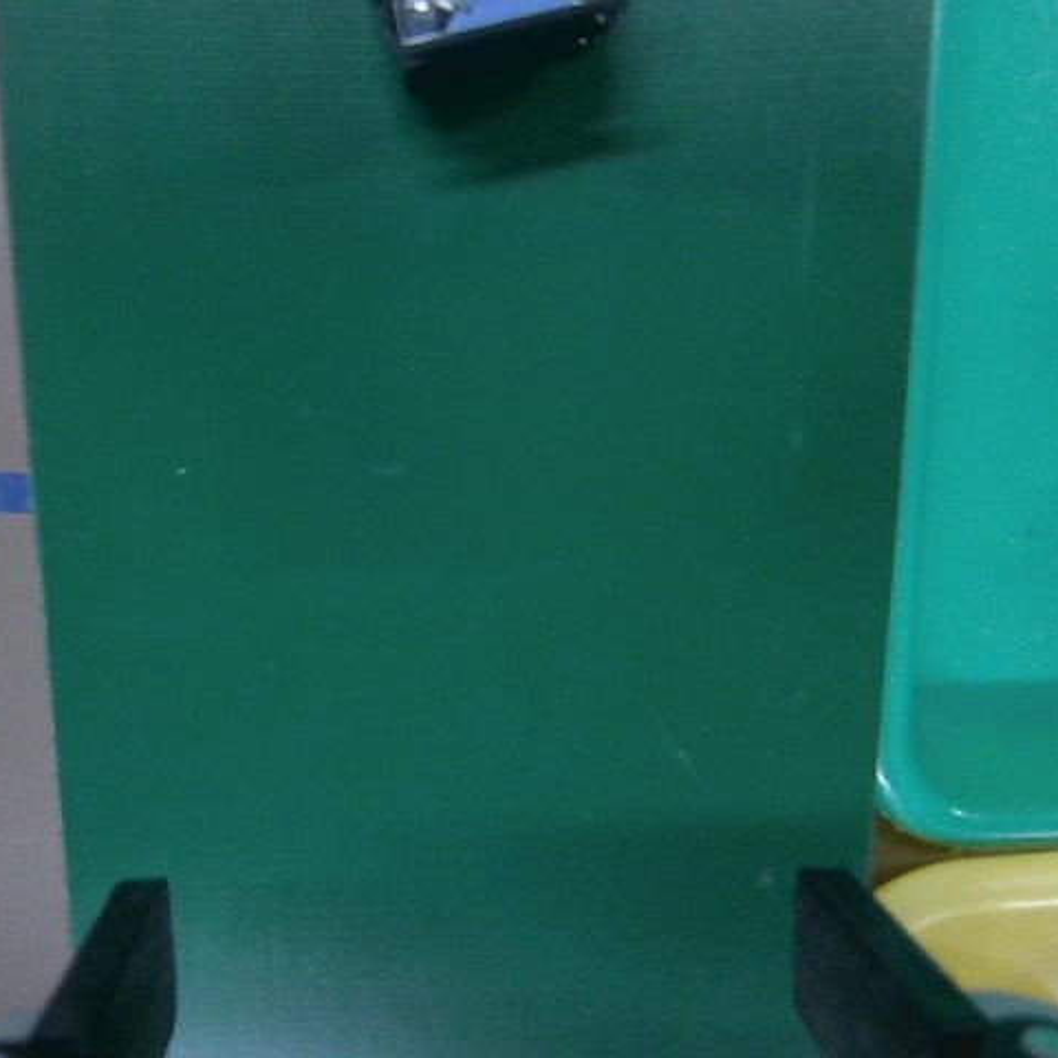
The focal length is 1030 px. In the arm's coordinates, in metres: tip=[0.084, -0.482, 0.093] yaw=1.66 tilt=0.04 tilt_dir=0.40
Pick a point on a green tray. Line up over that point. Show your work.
Green tray: pixel (992, 717)
Where the gripper would land: (463, 817)
Gap right in the picture: about 0.136 m
Gap up in the picture: about -0.006 m, ignoring height (the point only appears above the landing spot because of the viewpoint)
Picture right, in the arm's axes = (cos(yaw), sin(yaw)) = (cos(1.66), sin(1.66)) = (-0.089, 0.996)
Picture up, in the arm's axes = (-sin(yaw), cos(yaw)) = (-0.996, -0.089)
Move = gap right * picture right + gap up * picture up = 0.136 * (-0.089, 0.996) + (-0.006) * (-0.996, -0.089) = (-0.006, 0.136) m
Target = tip + move = (0.084, -0.482) + (-0.006, 0.136) = (0.078, -0.346) m
Length of the move = sqrt((-0.006)^2 + 0.136^2) = 0.136 m
Lined up before the move (within 0.02 m)? 0.136 >= 0.02, so no
